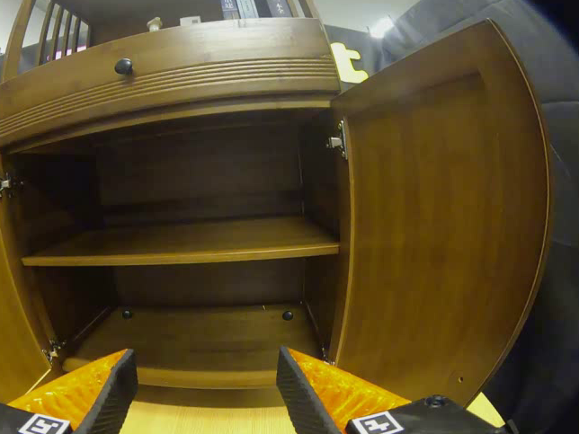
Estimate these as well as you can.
<question>camera to the round knob at (123, 67) longer than camera to point (19, 237)? Return a boolean.</question>
<answer>false</answer>
<question>What is the depth value of point (31, 250)? Tell me briefly.</question>
<answer>Roughly 36.7 cm from the viewpoint.</answer>
<question>In this picture, how far from the camera is point (5, 215)? Tell me briefly.</question>
<answer>It's 30.2 cm away.</answer>
<question>Which is closest to the camera between point (50, 201) and point (122, 254)? Tell me briefly.</question>
<answer>Point (122, 254) is the nearer one.</answer>
